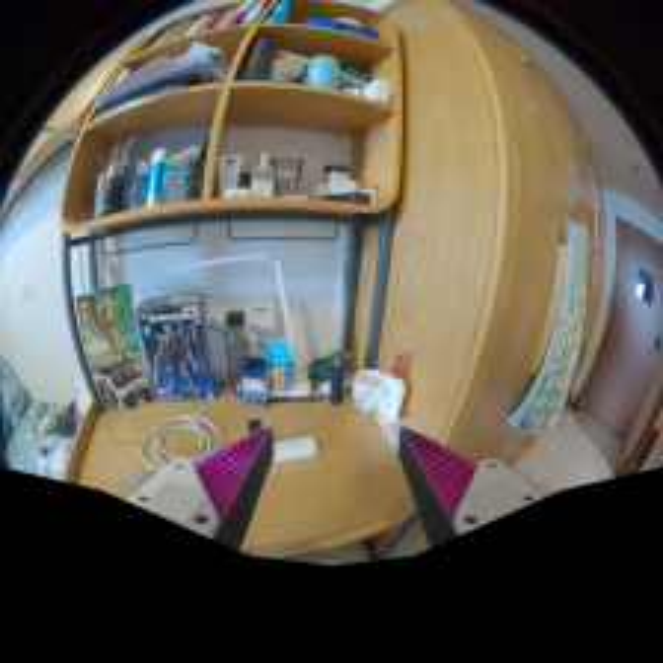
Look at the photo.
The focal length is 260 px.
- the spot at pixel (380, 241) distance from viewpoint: 64.7 cm.
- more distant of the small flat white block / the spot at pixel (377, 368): The spot at pixel (377, 368).
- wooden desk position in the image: (327, 504)
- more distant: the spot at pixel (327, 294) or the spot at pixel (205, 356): The spot at pixel (327, 294).
